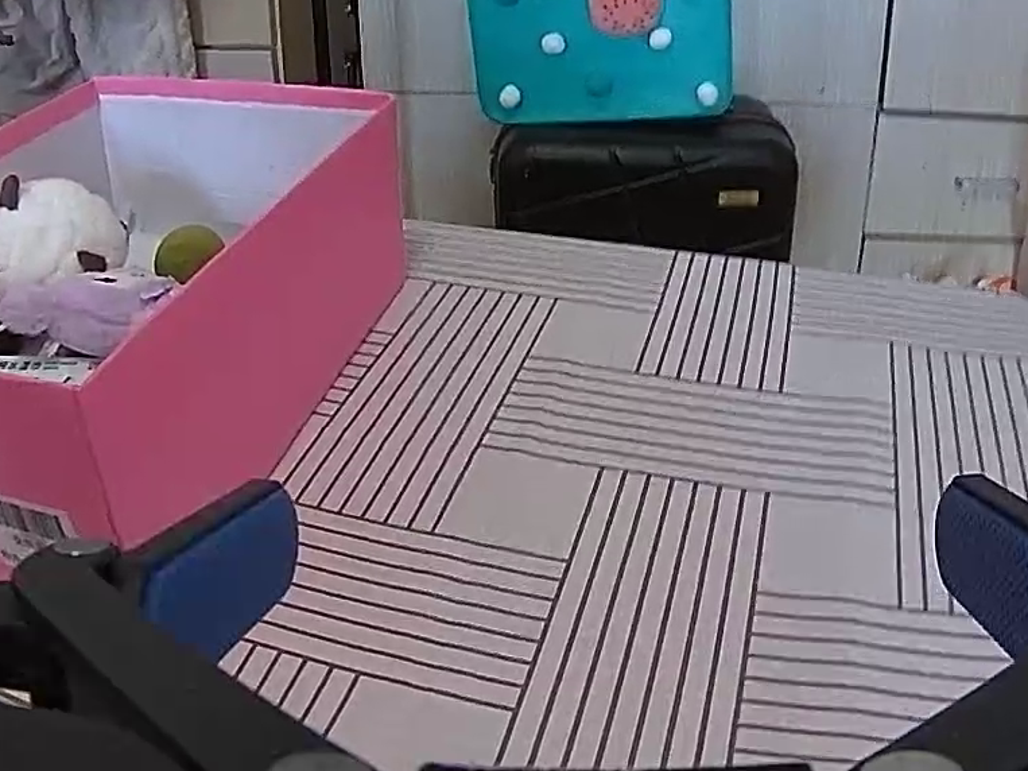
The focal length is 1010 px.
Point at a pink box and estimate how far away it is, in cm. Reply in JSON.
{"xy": [205, 395], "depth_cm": 34.2}
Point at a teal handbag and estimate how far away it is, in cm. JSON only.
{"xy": [594, 18], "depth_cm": 108.8}
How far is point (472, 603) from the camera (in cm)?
34.8
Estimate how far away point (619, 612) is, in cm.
34.7
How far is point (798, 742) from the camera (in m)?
0.29
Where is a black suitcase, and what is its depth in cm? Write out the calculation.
Location: (668, 182)
Opposite edges: (494, 148), (796, 182)
Size in pixels = √((796 - 494)² + (182 - 148)²) = 304 px
True size ≈ 34.9 cm
Distance from the camera = focal length · true size / size in pixels = 1010 · 34.9 / 304 = 116.0 cm
